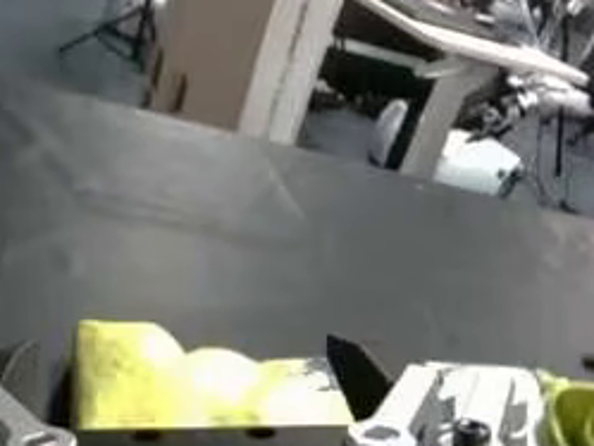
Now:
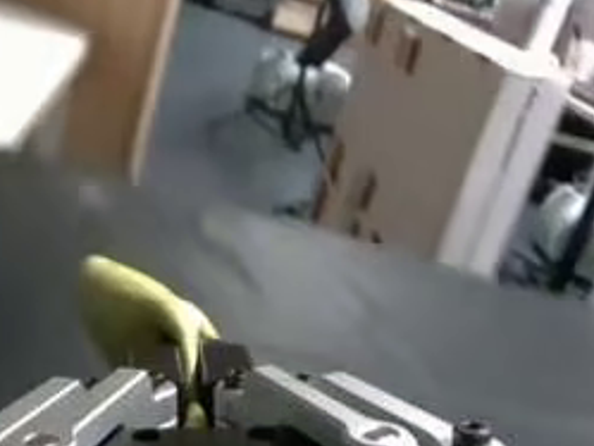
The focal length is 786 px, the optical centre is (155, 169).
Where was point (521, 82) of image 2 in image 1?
out of view
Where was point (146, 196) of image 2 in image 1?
out of view
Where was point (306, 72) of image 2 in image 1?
out of view
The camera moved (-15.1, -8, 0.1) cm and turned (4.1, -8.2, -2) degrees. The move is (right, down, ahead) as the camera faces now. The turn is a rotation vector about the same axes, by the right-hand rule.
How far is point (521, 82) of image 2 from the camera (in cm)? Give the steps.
In image 1: out of view, so can't triangulate
Depth ≈ 120.9 cm
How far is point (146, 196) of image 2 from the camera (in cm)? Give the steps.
In image 1: out of view, so can't triangulate
Depth ≈ 64.7 cm
